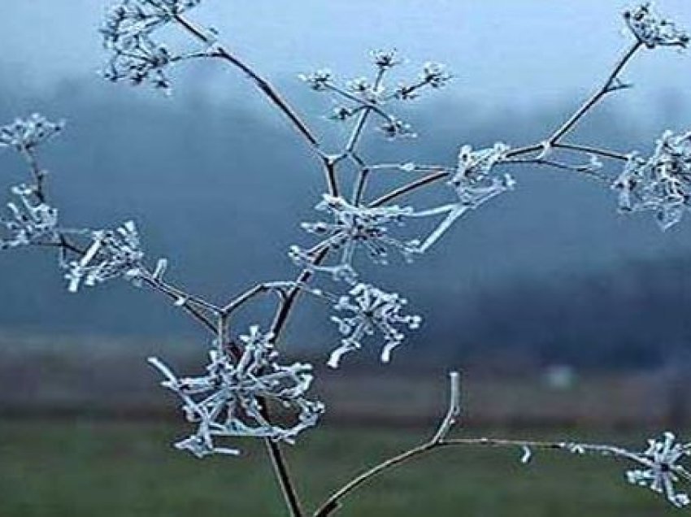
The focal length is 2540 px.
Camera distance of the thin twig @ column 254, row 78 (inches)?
Approximately 27 in.
